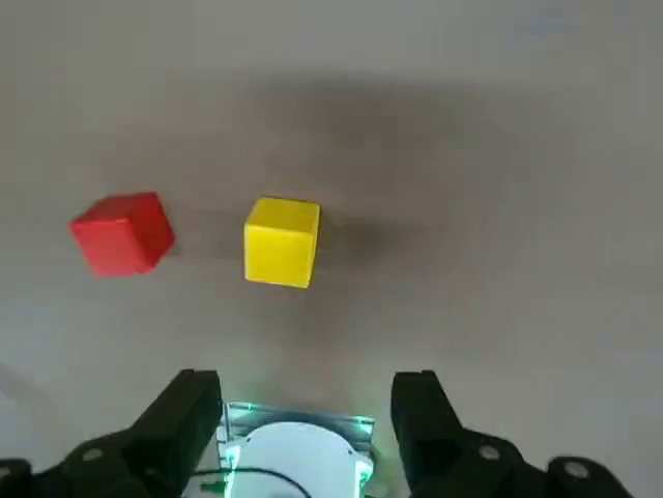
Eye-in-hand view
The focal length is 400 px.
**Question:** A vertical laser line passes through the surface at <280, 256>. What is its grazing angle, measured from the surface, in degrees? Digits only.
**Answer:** 88

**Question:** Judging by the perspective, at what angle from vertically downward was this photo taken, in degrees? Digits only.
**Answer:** 32

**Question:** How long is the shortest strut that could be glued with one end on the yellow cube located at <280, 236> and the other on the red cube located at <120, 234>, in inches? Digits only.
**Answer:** 2.9

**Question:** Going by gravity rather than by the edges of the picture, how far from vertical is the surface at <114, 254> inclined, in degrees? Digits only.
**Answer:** 89

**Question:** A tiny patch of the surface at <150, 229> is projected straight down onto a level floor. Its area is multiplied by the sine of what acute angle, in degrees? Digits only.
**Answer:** 1

